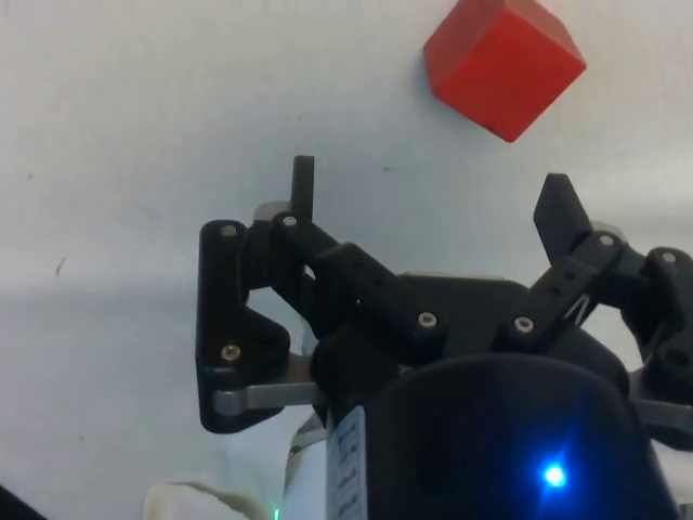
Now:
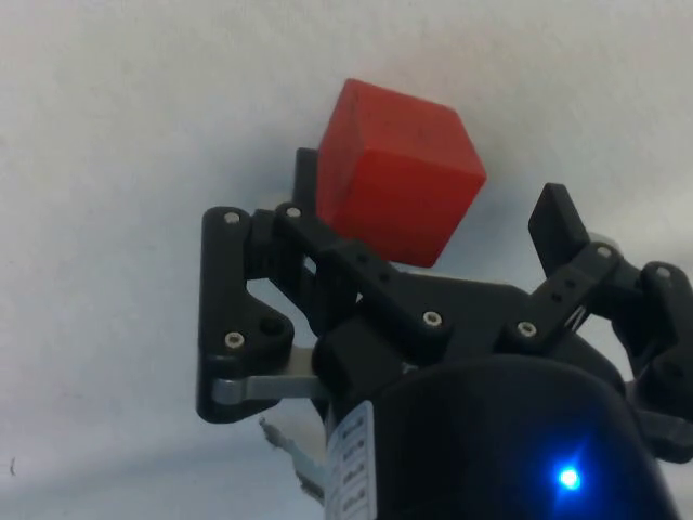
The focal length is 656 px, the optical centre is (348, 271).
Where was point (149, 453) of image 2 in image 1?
[185, 289]
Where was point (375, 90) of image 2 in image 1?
out of view
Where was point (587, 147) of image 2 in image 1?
[651, 91]
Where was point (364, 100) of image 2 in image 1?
out of view
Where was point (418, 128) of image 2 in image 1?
[538, 17]
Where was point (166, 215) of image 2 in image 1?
[294, 50]
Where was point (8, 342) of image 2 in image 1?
[111, 136]
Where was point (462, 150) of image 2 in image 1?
[569, 44]
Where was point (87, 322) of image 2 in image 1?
[187, 136]
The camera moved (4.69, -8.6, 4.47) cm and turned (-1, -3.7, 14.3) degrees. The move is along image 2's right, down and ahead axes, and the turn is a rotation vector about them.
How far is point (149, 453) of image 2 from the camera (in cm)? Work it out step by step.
Match in image 1: (185, 289)
Lens distortion: small
Without the rotation = (185, 289) rotated by (1, 3.7, -14.3) degrees = (237, 311)
Shift in y = 311 - 453 = -142 px
Pixels from centre = 311 - 271 = 40 px
Depth = (focal length * move down - pixels from centre * move ahead) / shift = (656 * (-8.6) - 40 * 4.47) / (-142) = (-5641.6 - 178.8) / (-142) = -5820.4 / (-142) = 41.0 cm
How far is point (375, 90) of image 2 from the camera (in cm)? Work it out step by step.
Match in image 1: out of view, so can't triangulate
Depth by eye: about 26.0 cm
